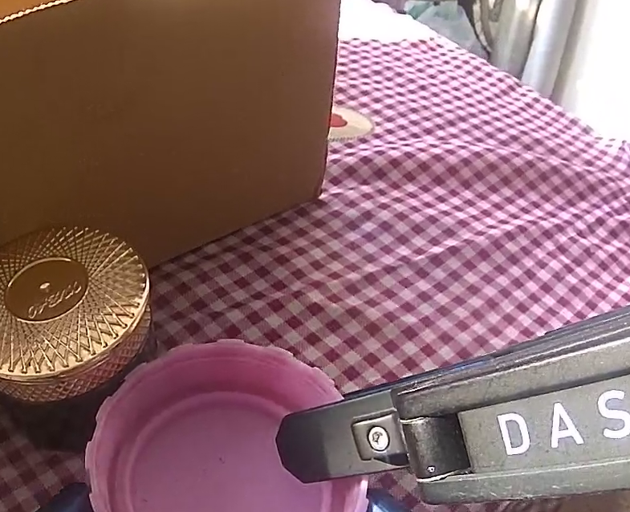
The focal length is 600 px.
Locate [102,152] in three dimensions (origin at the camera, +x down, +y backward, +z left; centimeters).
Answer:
(-3.2, -16.8, 6.1)

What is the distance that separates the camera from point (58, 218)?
0.171 metres

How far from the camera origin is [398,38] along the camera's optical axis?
15.13 inches

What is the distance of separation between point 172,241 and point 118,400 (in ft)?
0.267

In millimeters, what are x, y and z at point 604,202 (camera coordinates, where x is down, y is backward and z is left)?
(-31, -274, -143)

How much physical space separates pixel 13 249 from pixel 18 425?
0.178ft

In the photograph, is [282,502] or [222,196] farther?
[222,196]

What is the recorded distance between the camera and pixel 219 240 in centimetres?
22.8

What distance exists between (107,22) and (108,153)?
1.65 inches

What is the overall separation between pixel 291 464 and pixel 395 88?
25.0 cm

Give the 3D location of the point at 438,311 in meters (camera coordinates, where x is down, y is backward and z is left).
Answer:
(0.019, -0.212, -0.044)

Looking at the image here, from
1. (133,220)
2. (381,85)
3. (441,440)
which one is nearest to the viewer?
(441,440)

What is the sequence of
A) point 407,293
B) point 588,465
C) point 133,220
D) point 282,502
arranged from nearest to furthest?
1. point 588,465
2. point 282,502
3. point 133,220
4. point 407,293

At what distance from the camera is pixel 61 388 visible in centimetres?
13.7

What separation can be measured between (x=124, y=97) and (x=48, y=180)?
0.106 ft

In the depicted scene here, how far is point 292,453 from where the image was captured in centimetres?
13.4

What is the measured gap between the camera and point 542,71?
1.093 metres

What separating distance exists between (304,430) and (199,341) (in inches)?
2.90

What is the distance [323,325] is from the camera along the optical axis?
0.201 meters

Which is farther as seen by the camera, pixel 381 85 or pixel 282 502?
pixel 381 85

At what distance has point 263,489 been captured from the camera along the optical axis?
0.459ft

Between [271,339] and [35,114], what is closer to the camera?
[35,114]

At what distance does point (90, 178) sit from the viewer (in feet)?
0.560
